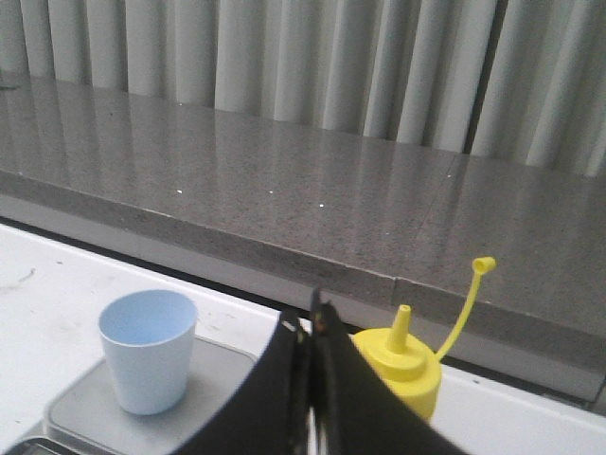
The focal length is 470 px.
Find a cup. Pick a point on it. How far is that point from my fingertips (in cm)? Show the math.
Where the fingertips would meet: at (312, 344), depth ~ 11.7 cm
Cup: at (148, 350), depth ~ 34.0 cm
Ahead = object depth - fingertip depth = 34.0 - 11.7 = 22.3 cm
Right of the fingertips ~ -11.3 cm
Down from the fingertips ~ 6.5 cm
Straight-line distance = sqrt(ahead**2 + right**2 + down**2) = sqrt(22.3**2 + (-11.3)**2 + 6.5**2) = 25.8 cm
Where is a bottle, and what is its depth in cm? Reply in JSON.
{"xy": [402, 364], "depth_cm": 27.5}
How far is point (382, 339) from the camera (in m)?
0.293
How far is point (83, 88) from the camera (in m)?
1.341
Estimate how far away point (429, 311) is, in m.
0.517
